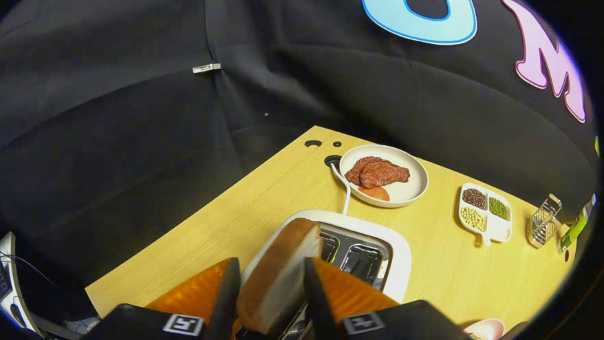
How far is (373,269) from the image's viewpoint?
15.5 centimetres

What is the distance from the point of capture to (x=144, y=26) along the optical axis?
14.99 inches

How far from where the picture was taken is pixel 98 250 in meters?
0.442

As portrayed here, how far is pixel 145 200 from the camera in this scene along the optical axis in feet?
1.883

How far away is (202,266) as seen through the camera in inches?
12.04

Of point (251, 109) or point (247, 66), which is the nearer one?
point (247, 66)

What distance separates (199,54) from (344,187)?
635 millimetres

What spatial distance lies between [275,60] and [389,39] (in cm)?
37.9

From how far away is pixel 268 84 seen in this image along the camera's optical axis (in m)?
0.711

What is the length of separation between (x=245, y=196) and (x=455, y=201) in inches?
18.79

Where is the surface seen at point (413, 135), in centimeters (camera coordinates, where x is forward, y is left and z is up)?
(58.6, -32.0, 11.1)

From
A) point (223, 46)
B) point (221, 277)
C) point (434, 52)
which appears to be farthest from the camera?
point (223, 46)

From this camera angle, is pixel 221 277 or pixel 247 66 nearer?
pixel 221 277

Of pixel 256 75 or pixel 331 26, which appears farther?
pixel 256 75

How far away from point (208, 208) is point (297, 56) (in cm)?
56.6

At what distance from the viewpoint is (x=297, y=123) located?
0.794m

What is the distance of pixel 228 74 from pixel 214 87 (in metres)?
0.073

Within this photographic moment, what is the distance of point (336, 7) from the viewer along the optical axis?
45.6 centimetres

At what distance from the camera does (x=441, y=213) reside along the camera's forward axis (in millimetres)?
405

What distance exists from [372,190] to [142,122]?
2.071 feet

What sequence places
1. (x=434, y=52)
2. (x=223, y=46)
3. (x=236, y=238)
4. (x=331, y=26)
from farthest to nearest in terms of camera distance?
1. (x=223, y=46)
2. (x=331, y=26)
3. (x=434, y=52)
4. (x=236, y=238)

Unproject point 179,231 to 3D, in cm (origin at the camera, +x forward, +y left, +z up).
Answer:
(36.6, 22.9, -13.5)

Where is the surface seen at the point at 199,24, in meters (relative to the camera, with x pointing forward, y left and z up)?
(0.525, 0.312, 0.546)
